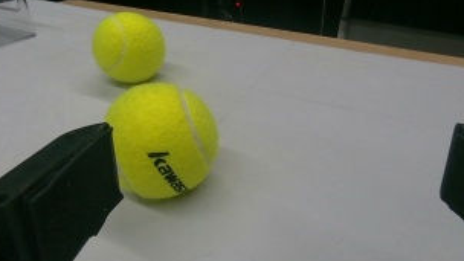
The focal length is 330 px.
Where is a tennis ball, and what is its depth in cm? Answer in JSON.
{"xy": [161, 121], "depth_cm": 16.4}
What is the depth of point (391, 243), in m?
0.179
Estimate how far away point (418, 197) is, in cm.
20.7
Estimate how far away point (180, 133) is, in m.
0.166
